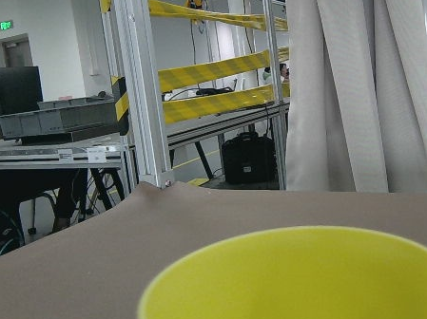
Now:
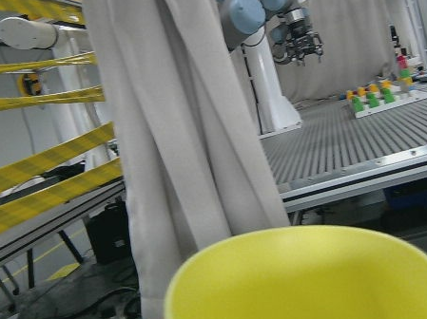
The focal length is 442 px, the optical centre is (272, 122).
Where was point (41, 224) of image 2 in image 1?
[197, 126]
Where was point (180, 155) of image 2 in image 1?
[349, 76]
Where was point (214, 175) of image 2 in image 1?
[377, 103]
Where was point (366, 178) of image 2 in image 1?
out of view
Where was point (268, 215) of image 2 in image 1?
out of view
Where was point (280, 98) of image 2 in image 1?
out of view
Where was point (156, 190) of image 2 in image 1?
[317, 107]
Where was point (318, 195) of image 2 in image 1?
out of view
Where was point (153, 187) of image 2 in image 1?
[315, 104]
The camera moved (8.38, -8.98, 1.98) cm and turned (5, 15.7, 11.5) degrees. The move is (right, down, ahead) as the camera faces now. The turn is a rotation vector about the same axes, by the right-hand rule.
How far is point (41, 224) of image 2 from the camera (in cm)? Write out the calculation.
Same point in image 1: (197, 126)
Lens distortion: small
With the camera's turn undone = (197, 126) rotated by (-5, -15.7, -11.5) degrees = (69, 196)
Parallax in x = 69 − 41 = 28 px
Pixels from centre = 69 − 272 = -203 px
Depth = (focal length × move right − pixels from centre × move ahead) ÷ parallax = (442 × 8.38 − (-203) × 1.98) ÷ 28 = (3703.96 − (-401.94)) ÷ 28 = 4105.9 ÷ 28 = 146.6 cm
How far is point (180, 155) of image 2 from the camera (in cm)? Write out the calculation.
Same point in image 1: (349, 76)
Lens distortion: small
With the camera's turn undone = (349, 76) rotated by (-5, -15.7, -11.5) degrees = (221, 113)
Parallax in y = 113 − 155 = -42 px
Pixels from centre = 113 − 122 = -9 px
Depth = (focal length × move down − pixels from centre × move ahead) ÷ parallax = (442 × (-8.98) − (-9) × 1.98) ÷ (-42) = (-3969.16 − (-17.82)) ÷ (-42) = -3951.34 ÷ (-42) = 94.1 cm
